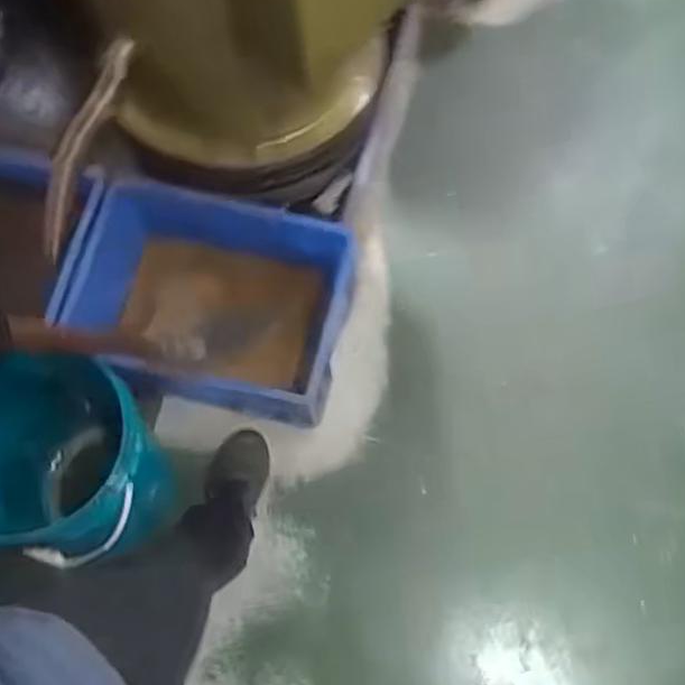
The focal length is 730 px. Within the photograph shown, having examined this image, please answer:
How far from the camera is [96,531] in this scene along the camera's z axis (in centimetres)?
110.8

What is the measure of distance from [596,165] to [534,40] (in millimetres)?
341

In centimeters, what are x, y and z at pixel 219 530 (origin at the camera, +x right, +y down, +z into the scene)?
(-20.4, 31.9, 121.6)

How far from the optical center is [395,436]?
4.648 ft

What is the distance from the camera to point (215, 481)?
1.30 m

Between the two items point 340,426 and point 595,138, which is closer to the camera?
point 340,426

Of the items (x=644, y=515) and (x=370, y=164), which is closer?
(x=644, y=515)

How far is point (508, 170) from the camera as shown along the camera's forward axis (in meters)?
1.60

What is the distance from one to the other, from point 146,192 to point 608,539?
1047 millimetres

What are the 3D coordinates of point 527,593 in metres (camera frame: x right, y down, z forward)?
(0.338, 0.459, 1.266)

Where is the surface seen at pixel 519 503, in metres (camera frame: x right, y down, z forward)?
(0.332, 0.304, 1.322)

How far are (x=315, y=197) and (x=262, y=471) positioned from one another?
592 millimetres

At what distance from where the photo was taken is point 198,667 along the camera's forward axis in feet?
4.07

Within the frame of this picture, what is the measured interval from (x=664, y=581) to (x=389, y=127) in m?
1.04

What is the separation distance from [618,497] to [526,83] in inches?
36.47

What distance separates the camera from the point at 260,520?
135.2 cm

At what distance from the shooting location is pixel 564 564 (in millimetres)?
1268

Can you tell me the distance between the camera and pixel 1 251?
1.58m

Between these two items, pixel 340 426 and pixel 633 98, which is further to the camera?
pixel 633 98

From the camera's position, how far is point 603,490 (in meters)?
1.30

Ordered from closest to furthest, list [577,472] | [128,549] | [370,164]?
[128,549], [577,472], [370,164]

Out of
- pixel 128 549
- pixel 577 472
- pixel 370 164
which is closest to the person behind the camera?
pixel 128 549

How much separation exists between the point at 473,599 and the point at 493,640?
8.1 centimetres
